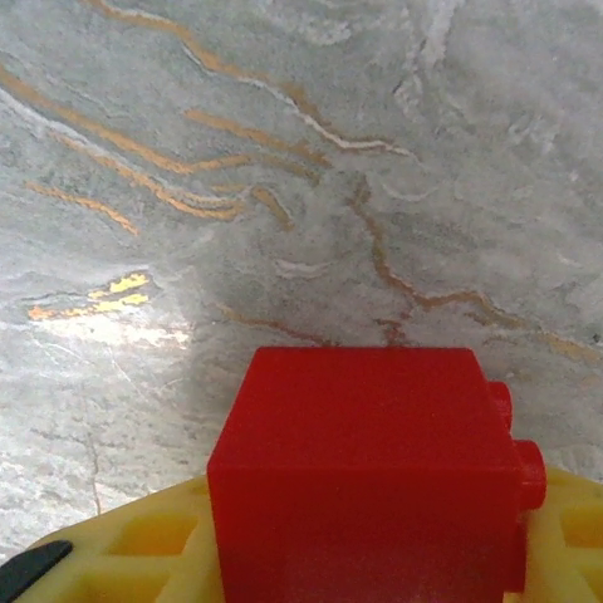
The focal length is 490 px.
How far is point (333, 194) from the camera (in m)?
0.078
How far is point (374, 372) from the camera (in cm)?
8.0
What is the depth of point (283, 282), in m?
0.083
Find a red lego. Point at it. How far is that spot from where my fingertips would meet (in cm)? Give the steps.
Where the fingertips would meet: pixel (374, 487), depth ≈ 9.3 cm
Red lego: pixel (371, 478), depth ≈ 6.2 cm
Forward = object depth - fingertip depth = 6.2 - 9.3 = -3.1 cm
Right of the fingertips ≈ -0.1 cm
Down from the fingertips ≈ -1.3 cm
Distance = √(forward² + right² + down²) = √((-3.1)² + (-0.1)² + (-1.3)²) = 3.4 cm
